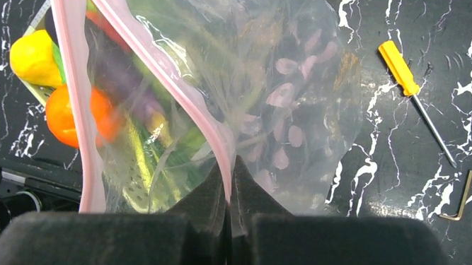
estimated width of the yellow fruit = 5.4 cm
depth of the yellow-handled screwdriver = 35.1 cm
